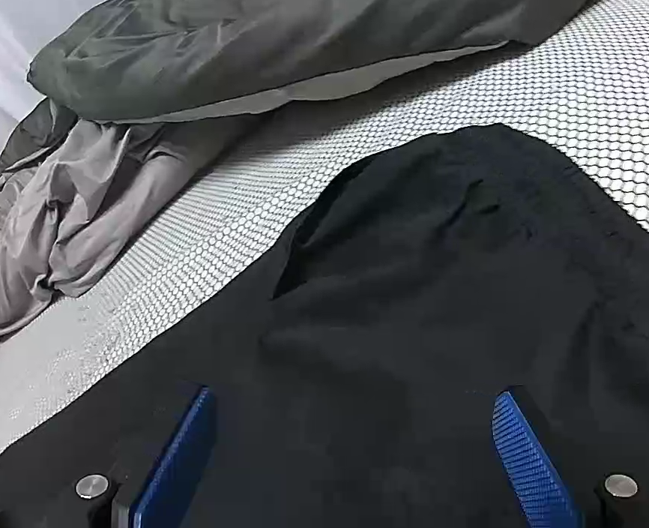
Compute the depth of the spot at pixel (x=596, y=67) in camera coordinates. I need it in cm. approximately 33.9 centimeters
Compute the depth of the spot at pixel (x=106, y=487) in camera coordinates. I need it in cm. approximately 7.1 centimeters
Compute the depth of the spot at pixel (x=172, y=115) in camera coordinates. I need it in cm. approximately 56.8 centimeters
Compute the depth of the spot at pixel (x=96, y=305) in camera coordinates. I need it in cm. approximately 63.0 centimeters
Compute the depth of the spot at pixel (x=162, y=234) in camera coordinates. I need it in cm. approximately 65.0 centimeters
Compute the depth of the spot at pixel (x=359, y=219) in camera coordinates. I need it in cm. approximately 29.4 centimeters
